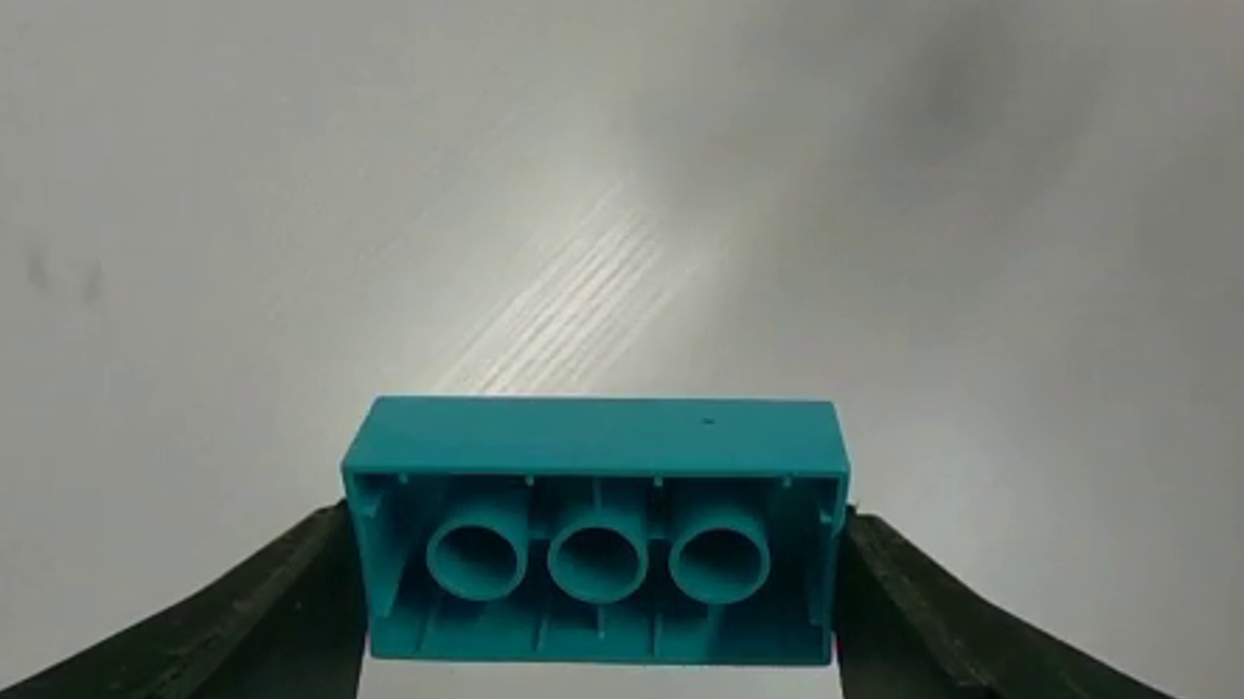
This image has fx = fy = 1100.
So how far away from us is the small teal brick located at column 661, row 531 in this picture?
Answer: Around 14.4 centimetres.
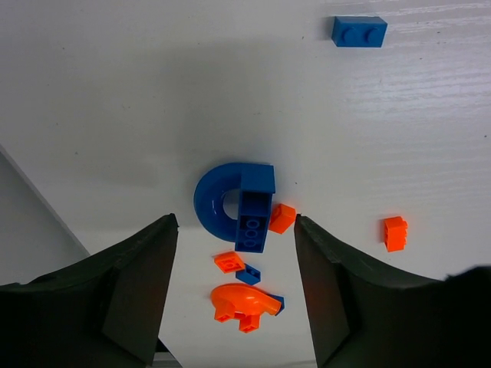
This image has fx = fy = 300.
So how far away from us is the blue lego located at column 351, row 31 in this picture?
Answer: Around 10.1 centimetres.
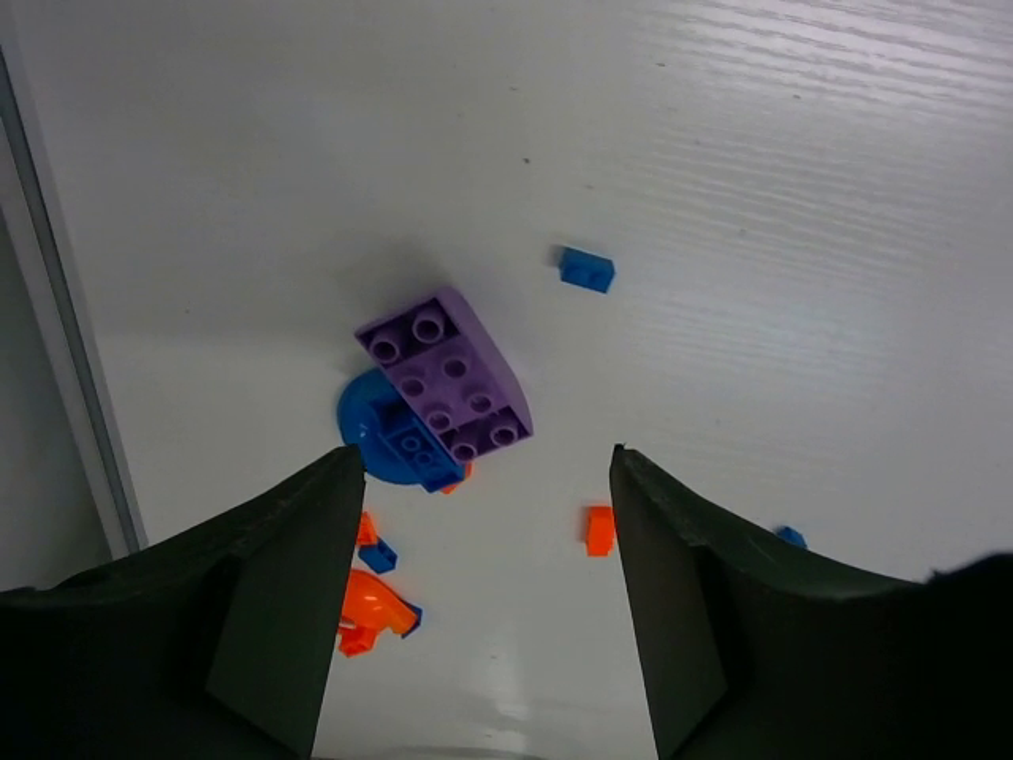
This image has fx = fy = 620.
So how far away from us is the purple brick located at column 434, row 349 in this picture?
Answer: Around 19.7 centimetres.
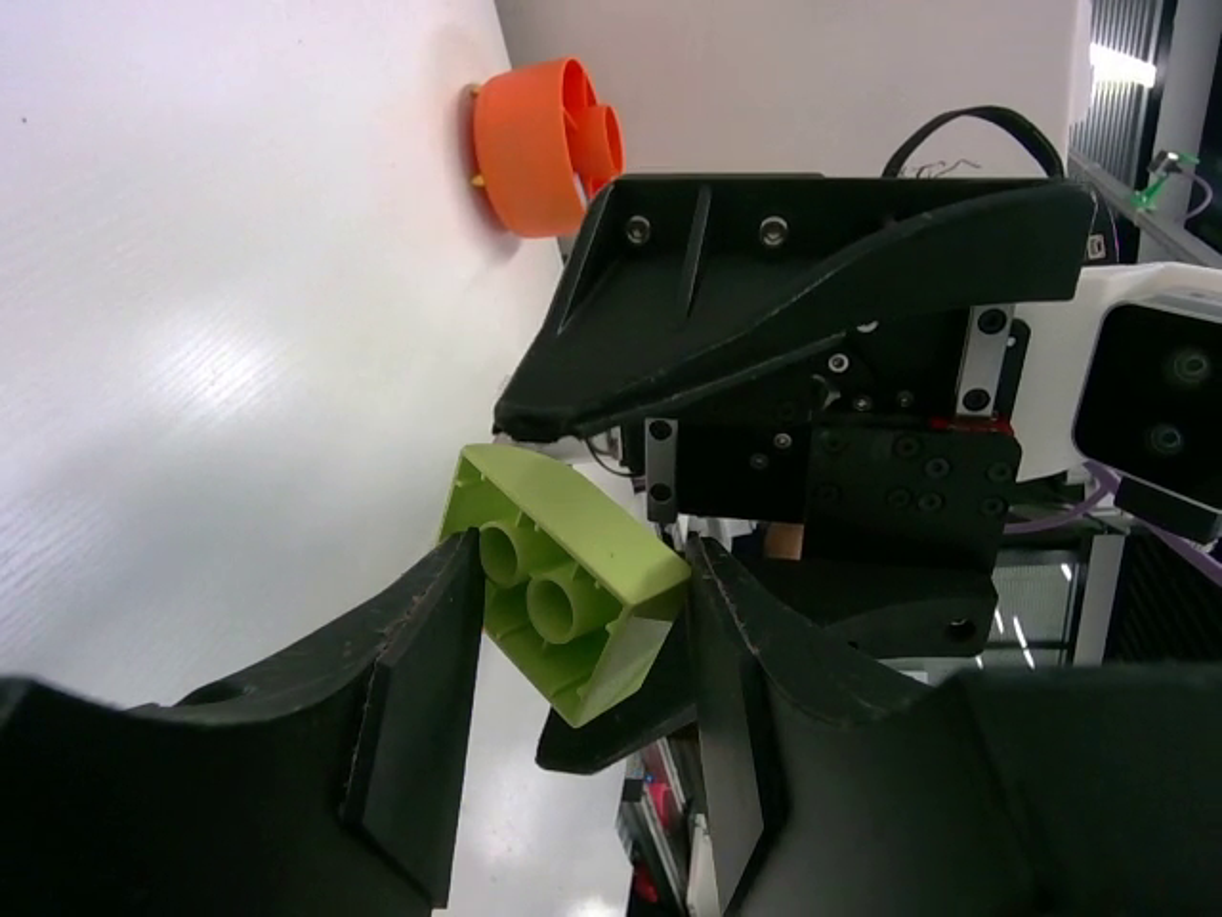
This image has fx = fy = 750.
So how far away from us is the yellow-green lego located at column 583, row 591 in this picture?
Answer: Around 13.1 centimetres.
